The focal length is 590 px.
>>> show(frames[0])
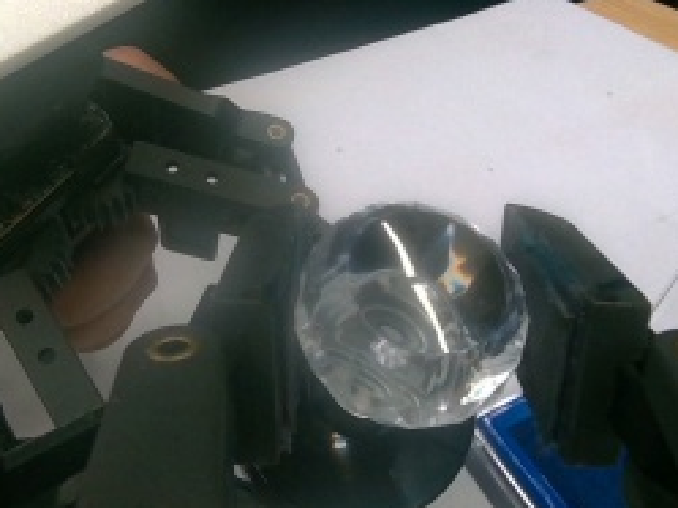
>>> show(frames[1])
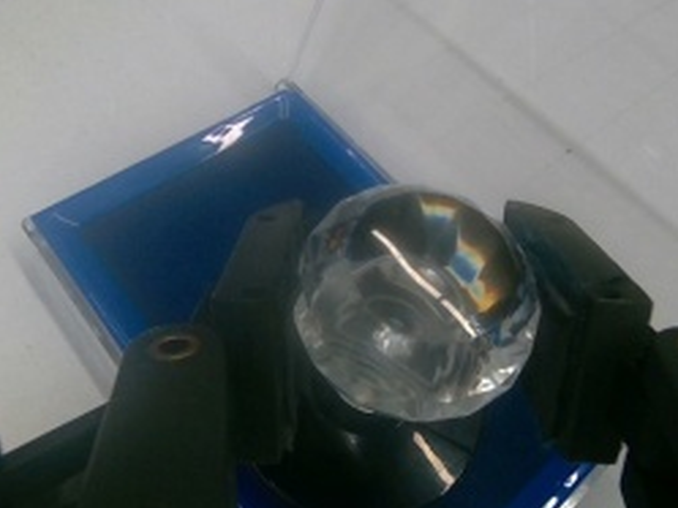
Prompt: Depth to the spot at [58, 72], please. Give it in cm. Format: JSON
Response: {"value_cm": 19.8}

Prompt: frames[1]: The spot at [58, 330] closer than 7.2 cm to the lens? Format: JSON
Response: {"value": false}

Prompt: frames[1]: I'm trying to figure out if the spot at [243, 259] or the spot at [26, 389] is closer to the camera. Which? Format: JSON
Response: {"value": "spot at [243, 259]"}

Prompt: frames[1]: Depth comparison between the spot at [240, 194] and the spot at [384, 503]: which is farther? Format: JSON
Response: {"value": "spot at [240, 194]"}

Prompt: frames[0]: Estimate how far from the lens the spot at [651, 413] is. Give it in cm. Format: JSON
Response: {"value_cm": 6.9}

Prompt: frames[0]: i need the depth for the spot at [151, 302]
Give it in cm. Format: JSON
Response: {"value_cm": 29.6}

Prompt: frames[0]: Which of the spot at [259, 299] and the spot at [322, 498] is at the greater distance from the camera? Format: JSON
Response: {"value": "spot at [322, 498]"}

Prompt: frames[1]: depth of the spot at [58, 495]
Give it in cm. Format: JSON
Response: {"value_cm": 6.4}

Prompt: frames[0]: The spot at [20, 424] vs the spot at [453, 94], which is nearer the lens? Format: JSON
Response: {"value": "spot at [20, 424]"}

